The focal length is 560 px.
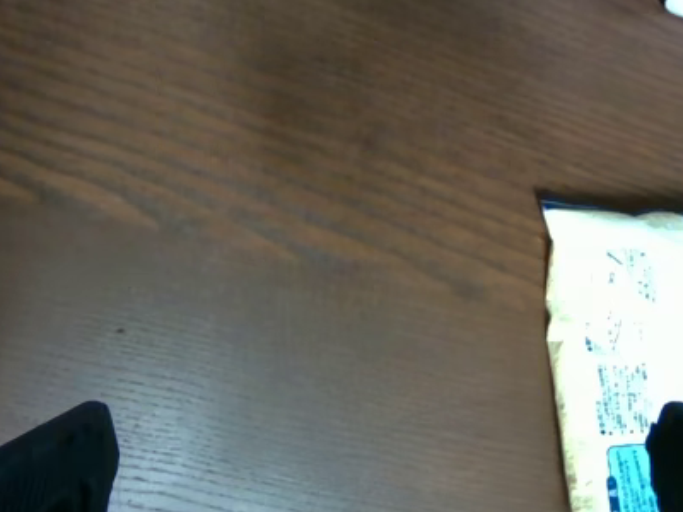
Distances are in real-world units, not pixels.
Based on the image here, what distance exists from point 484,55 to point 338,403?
0.213m

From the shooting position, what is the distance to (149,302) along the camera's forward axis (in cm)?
29.0

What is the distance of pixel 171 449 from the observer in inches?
11.54

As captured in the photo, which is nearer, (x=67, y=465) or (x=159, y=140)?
(x=67, y=465)

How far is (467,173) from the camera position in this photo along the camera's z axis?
311mm

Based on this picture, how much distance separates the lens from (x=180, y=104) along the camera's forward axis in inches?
11.39

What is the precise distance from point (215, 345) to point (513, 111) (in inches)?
8.30

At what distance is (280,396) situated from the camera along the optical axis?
0.300m

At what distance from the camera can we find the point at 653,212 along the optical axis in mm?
327

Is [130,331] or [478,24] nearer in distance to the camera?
[130,331]

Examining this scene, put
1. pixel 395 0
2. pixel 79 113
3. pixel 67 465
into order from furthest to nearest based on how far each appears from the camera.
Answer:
1. pixel 395 0
2. pixel 79 113
3. pixel 67 465

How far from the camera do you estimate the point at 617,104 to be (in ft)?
1.060

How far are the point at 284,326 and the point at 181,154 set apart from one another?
0.104 meters

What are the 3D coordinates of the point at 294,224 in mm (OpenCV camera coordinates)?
(-24, -17, 299)

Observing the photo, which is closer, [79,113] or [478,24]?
[79,113]

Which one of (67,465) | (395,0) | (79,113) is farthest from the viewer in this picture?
(395,0)

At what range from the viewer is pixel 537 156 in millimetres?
316

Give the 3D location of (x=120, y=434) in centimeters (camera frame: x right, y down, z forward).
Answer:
(-11.1, 9.0, 29.0)

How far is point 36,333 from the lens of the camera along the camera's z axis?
0.929ft

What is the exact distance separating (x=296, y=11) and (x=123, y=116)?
0.106 m

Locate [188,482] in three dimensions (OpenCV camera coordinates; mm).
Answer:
(-78, 117, 295)

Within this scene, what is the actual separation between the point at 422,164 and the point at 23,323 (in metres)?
0.220

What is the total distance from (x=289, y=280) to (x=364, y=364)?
0.202 ft
